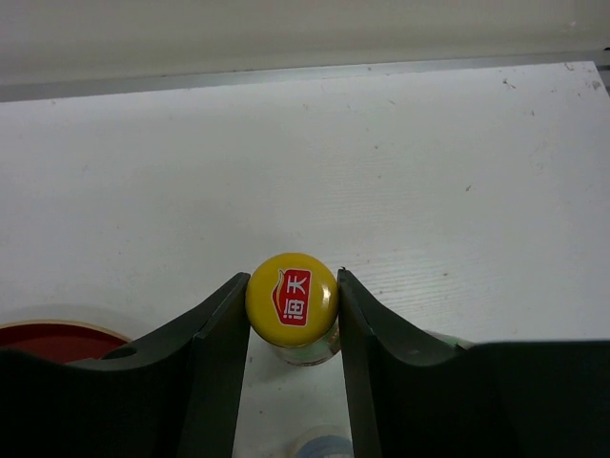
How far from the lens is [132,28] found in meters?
0.340

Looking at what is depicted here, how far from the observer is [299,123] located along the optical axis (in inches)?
14.72

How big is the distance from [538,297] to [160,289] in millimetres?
330

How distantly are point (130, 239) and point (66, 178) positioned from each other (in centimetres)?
8.9

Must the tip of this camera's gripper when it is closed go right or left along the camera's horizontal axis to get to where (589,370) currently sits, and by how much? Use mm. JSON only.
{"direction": "right", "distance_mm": 29}

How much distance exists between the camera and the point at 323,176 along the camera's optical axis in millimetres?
356

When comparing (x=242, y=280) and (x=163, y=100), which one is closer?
(x=242, y=280)

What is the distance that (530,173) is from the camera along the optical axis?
36.9cm

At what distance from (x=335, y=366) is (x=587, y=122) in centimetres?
36.6

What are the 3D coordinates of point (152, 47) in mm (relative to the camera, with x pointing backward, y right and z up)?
(-365, -152, 182)

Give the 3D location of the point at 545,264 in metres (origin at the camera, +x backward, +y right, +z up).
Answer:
(-0.340, 0.219, -0.030)

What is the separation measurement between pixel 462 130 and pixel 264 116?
202 mm

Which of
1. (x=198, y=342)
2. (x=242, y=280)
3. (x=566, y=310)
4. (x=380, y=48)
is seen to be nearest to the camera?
(x=198, y=342)

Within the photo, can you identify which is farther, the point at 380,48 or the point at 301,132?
the point at 380,48

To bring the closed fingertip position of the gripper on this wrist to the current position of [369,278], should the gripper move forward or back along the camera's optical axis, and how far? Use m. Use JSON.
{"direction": "forward", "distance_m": 0.178}

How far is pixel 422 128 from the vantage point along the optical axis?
0.380 metres

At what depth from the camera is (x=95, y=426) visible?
4.6 cm

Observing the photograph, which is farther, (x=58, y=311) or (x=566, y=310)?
(x=566, y=310)

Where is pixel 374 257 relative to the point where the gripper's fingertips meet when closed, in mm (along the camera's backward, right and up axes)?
(-185, 65, -3)

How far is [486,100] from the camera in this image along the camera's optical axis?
0.395 meters

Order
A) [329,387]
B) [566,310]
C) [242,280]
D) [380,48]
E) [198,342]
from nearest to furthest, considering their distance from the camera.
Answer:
[198,342]
[242,280]
[329,387]
[566,310]
[380,48]

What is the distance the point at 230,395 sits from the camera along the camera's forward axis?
0.342ft

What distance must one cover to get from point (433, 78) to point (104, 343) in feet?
1.314

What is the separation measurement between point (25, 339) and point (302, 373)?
21.9 centimetres

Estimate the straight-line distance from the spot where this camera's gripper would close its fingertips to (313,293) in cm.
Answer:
2.0

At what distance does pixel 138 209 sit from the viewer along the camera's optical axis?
33.7 centimetres

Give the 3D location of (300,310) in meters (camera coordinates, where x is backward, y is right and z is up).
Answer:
(-0.129, -0.002, -0.027)
